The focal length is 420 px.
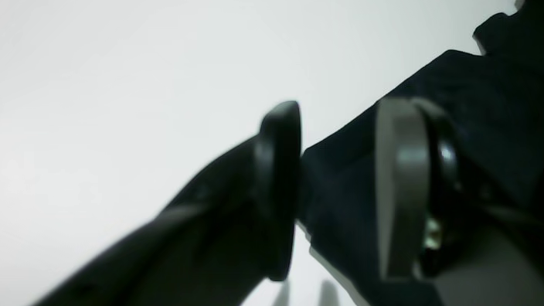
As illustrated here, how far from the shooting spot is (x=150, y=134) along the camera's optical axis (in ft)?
1.158

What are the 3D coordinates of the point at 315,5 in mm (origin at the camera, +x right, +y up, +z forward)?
(41, 136, 386)

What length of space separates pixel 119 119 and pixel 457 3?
323 mm

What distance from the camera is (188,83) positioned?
1.197ft

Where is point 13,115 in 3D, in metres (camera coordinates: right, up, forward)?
(-0.189, 0.028, 0.357)

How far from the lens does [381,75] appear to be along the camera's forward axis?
36.7 cm

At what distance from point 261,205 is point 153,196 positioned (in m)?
0.266

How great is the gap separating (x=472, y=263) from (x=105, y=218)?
0.305 m

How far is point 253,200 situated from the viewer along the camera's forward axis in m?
0.089

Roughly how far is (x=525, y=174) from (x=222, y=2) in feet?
0.968

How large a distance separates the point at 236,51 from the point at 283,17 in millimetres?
54

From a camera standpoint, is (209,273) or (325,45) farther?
(325,45)

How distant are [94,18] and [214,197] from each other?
34.6 centimetres

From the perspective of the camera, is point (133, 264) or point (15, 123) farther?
point (15, 123)

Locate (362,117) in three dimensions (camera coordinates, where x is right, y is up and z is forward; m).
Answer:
(0.077, 0.031, 0.348)

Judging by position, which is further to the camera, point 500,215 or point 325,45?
point 325,45

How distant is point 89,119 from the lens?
35.6cm

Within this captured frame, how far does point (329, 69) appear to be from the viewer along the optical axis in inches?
14.52

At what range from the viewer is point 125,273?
2.56 inches

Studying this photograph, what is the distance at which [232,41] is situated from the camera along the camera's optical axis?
376 mm

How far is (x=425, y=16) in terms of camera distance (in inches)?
15.12
